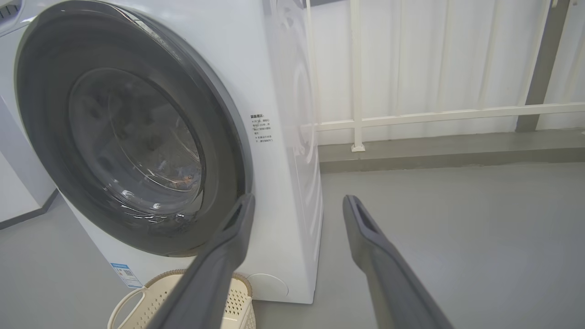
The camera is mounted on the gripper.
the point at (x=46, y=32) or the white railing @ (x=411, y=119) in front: point at (x=46, y=32)
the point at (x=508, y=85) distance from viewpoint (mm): 942
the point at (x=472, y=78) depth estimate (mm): 945
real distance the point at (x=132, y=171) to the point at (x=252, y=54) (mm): 438
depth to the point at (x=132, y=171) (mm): 539
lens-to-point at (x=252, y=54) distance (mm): 309
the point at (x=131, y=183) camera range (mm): 520
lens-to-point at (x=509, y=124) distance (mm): 1055
